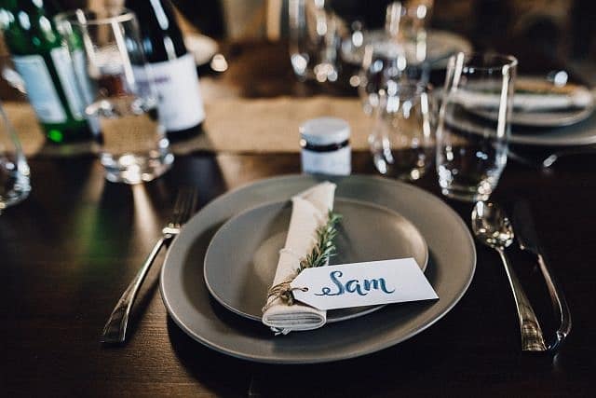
1. Give me the depth of the silver fork at [132, 290].
A) 647 millimeters B) 271 millimeters C) 175 millimeters D) 418 millimeters
A
2. How far off is the rolled white napkin at [292, 254] from whoever took this picture?
A) 917 millimeters B) 639 millimeters
B
3. i need the depth for pixel [88, 220]
A) 410 millimeters B) 790 millimeters
B
4. Estimate how far from the lens the stacked gray plate at [333, 335] is.
A) 569 millimeters B) 2277 millimeters C) 1138 millimeters
A
5. Estimate depth: pixel [401, 318].
A) 578 millimeters B) 1238 millimeters C) 2655 millimeters
A
